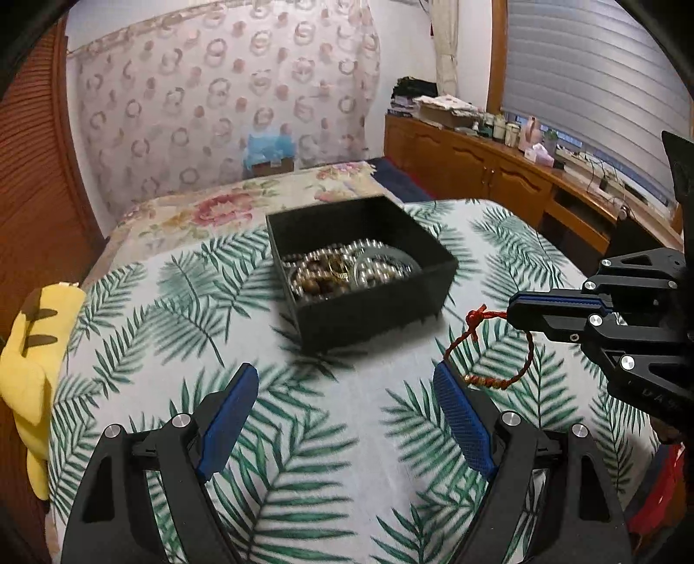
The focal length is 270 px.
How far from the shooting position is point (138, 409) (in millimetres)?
150

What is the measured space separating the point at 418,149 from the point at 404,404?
6.463 ft

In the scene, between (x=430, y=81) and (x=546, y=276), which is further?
(x=430, y=81)

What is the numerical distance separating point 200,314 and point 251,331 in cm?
5.9

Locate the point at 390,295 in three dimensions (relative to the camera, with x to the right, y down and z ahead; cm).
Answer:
(3.0, 0.0, 18.3)

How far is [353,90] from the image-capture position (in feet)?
5.272

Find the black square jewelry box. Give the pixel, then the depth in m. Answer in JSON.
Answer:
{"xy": [360, 260], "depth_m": 0.239}

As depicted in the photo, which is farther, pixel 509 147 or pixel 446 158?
pixel 446 158

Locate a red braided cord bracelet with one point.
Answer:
[490,352]

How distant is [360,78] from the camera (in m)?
1.549

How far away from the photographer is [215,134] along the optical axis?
149.0cm

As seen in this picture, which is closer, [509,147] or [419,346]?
[419,346]

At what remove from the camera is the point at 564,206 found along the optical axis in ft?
2.888

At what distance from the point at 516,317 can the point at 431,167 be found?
6.059 ft

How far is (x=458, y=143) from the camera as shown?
52.93 inches

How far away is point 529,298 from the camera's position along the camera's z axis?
0.370 feet

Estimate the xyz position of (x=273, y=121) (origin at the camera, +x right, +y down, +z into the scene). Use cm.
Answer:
(-54.8, -128.9, 162.3)

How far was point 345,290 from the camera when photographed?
0.214 meters

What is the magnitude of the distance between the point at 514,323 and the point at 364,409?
0.110 meters
